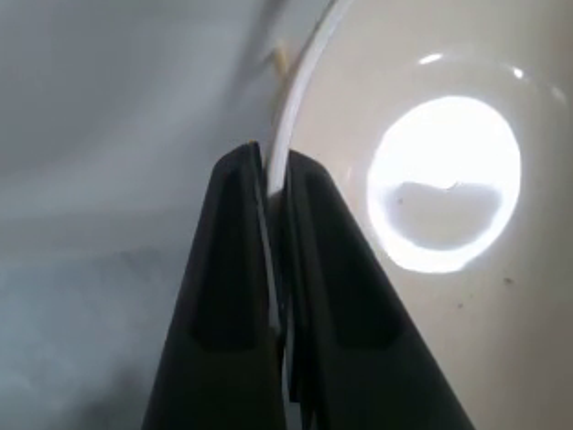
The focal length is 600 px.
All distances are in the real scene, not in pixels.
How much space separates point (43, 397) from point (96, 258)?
0.647 feet

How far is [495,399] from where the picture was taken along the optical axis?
176 millimetres

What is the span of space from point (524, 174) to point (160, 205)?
0.458m

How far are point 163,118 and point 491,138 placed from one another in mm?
261

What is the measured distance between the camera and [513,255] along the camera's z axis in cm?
19.7

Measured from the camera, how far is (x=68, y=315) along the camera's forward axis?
31.45 inches

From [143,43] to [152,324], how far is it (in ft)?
1.935

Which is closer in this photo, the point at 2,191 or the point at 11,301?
the point at 2,191

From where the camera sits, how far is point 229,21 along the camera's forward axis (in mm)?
315

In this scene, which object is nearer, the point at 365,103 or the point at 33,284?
the point at 365,103

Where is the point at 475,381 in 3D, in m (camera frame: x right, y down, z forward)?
(0.053, 0.048, 0.179)

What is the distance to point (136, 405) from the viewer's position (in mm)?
800

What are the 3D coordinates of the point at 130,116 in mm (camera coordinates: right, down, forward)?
(-104, -66, 389)

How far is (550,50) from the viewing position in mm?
178

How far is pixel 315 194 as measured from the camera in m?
0.109

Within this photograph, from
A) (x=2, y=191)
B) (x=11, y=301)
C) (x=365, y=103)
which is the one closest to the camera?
(x=365, y=103)

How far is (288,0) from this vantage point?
0.310 m

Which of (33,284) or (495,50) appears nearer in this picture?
(495,50)

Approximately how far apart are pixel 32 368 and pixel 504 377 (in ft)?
2.375

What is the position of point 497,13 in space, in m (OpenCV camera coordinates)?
(0.056, -0.055, 0.168)

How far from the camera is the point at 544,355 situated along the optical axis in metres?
0.183

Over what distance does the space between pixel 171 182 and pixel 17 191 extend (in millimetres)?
133

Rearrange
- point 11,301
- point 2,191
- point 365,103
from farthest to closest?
point 11,301, point 2,191, point 365,103
